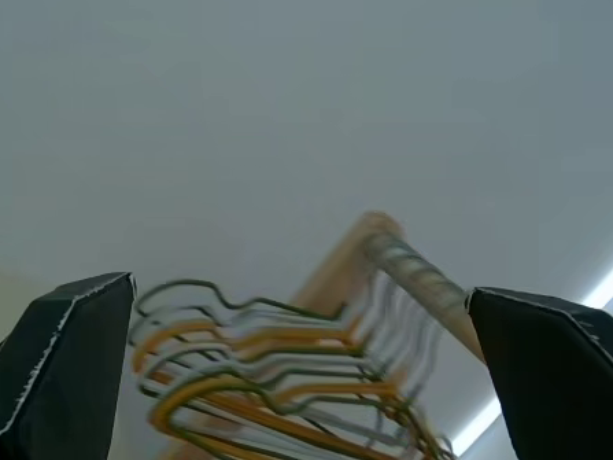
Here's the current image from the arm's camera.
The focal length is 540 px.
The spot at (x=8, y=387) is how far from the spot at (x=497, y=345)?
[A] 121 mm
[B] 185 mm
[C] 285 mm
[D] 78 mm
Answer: [D]
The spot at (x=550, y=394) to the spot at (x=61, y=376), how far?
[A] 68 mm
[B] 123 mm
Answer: [A]
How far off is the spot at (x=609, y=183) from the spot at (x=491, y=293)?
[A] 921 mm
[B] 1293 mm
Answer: [A]
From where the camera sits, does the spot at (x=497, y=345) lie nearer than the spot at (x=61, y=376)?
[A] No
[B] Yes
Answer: [A]
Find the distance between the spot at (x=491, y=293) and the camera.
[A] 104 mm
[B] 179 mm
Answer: [A]
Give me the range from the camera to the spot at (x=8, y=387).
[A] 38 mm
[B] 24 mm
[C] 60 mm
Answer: [C]
